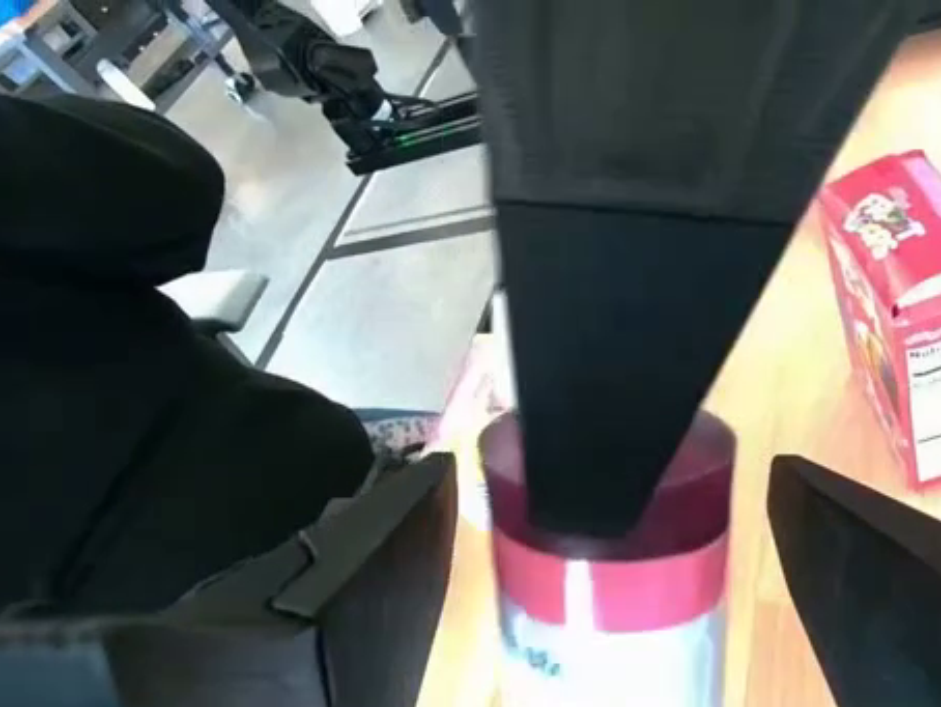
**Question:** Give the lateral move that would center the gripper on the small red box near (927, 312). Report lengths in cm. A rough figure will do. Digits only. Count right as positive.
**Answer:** 10

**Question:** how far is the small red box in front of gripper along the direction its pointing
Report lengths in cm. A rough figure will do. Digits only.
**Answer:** 10

